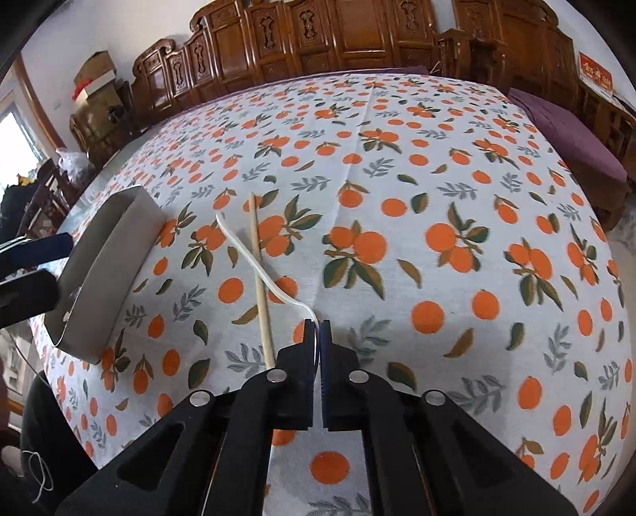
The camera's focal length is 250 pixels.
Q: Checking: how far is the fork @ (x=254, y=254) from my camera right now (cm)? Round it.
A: 19
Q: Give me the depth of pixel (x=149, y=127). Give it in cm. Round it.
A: 134
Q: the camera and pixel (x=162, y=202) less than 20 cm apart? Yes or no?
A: no
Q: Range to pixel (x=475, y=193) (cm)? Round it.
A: 18
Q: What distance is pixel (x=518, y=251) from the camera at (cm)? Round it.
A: 14
